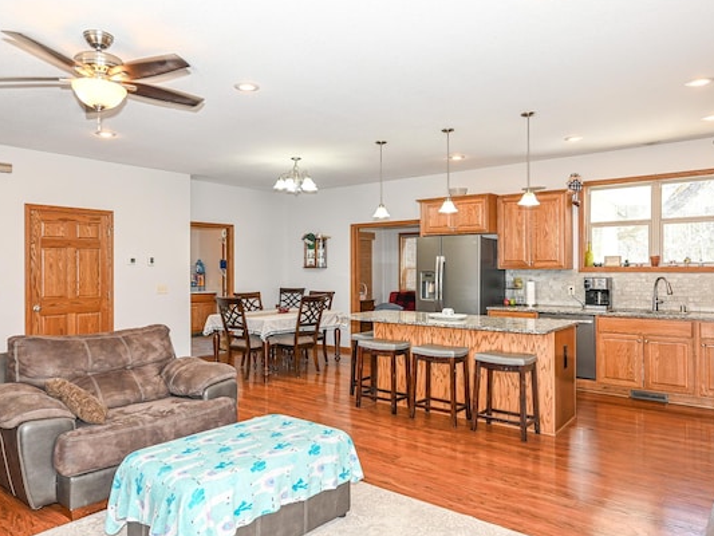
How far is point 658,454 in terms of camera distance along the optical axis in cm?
396

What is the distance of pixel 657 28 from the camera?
9.79 feet

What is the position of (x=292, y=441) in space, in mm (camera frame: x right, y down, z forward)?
(-335, 899, 2752)

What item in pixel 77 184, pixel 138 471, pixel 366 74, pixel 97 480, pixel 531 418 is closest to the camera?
pixel 138 471

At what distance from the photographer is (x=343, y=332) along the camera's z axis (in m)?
8.63

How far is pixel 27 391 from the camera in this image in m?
3.06

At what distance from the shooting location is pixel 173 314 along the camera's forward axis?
23.6 feet

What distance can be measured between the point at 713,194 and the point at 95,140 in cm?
645

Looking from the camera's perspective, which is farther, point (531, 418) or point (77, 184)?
point (77, 184)

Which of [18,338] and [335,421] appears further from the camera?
[335,421]

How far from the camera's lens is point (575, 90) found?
4.02 m

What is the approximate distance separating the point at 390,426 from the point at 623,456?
1755 millimetres

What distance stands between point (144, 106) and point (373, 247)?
7183 mm

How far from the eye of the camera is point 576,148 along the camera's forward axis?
600cm

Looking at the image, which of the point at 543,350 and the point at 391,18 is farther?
the point at 543,350

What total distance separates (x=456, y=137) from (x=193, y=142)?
8.87 ft

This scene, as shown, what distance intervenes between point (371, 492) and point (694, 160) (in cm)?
497

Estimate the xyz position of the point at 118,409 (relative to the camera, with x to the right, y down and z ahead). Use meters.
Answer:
(-1.58, 0.94, 3.47)

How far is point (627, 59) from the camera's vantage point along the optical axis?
3.43m

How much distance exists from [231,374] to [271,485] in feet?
4.90

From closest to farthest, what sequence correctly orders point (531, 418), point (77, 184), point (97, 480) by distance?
1. point (97, 480)
2. point (531, 418)
3. point (77, 184)

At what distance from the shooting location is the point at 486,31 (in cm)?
297

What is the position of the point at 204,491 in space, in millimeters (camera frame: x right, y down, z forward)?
(-646, 941, 2226)
